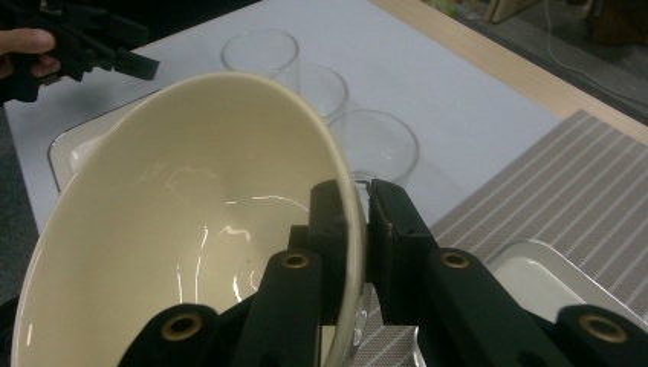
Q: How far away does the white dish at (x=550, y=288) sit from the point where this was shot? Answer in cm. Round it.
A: roughly 26 cm
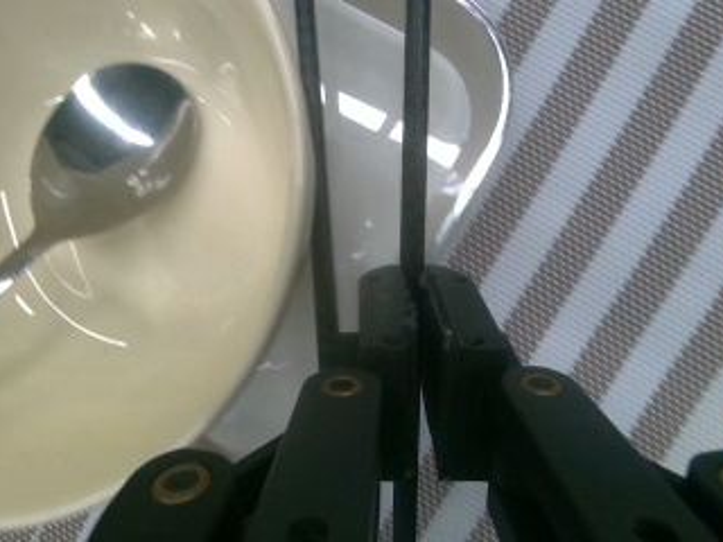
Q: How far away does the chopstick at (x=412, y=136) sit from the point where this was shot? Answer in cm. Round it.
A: roughly 12 cm
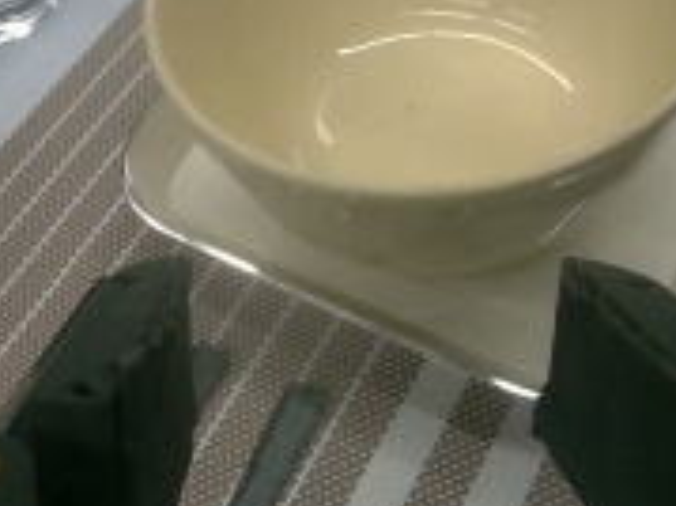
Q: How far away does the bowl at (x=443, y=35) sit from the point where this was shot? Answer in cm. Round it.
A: roughly 23 cm
